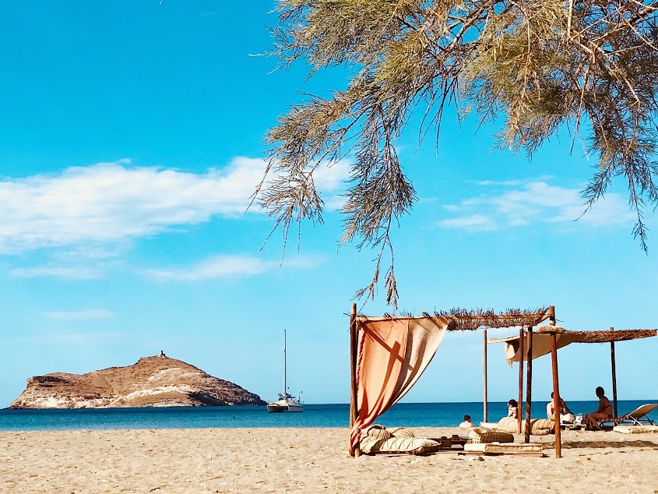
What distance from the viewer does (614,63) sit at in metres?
4.27

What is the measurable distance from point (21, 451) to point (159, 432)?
7.37 m

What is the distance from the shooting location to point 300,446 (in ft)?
45.7

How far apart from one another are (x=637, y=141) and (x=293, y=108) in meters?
2.35

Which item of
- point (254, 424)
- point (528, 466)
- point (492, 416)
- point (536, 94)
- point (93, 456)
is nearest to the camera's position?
point (536, 94)

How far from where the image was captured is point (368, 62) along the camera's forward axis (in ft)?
15.1

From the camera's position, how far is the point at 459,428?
15.9 m

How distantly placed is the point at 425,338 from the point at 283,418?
148 feet

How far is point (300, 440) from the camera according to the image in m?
16.3

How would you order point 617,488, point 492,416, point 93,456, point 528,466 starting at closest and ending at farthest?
point 617,488 < point 528,466 < point 93,456 < point 492,416

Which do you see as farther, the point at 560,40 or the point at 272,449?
the point at 272,449

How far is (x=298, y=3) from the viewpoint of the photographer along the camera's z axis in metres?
4.71

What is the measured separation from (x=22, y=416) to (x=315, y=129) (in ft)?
246

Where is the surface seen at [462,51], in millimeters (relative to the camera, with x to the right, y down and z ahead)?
(774, -1144, 4484)

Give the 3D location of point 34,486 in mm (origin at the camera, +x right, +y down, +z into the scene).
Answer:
(-3490, 2839, 8250)

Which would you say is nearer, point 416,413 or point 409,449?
point 409,449

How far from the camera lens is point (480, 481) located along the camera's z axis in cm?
842

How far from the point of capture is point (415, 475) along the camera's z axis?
29.2ft

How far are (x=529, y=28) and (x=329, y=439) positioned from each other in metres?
13.7

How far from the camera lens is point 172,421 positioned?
4848 cm

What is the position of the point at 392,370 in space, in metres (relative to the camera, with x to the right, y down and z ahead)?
(0.96, 1.92, 11.30)

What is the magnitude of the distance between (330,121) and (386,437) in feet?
26.3
